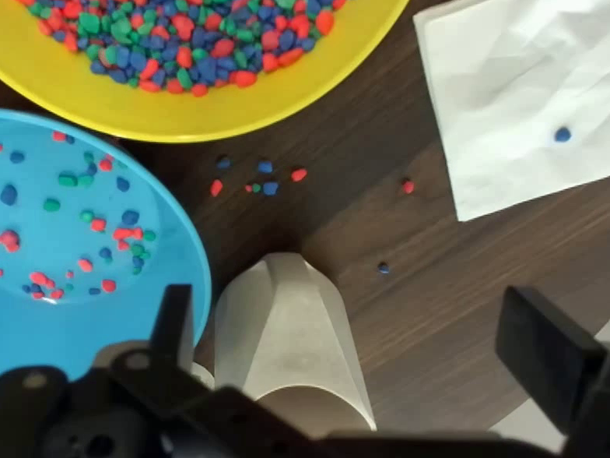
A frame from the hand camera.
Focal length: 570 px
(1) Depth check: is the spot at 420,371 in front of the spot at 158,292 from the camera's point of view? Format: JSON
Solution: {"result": false}
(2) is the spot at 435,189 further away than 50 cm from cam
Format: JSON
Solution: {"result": false}
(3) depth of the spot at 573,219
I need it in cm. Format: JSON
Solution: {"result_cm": 34.4}
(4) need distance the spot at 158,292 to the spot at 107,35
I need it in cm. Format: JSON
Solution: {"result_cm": 14.8}
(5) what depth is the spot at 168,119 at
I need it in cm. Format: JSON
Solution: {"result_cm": 21.5}
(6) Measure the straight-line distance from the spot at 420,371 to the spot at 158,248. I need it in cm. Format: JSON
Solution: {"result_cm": 21.0}
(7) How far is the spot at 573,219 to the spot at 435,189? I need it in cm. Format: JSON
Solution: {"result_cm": 8.6}
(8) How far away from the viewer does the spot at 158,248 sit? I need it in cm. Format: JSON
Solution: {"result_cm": 31.3}
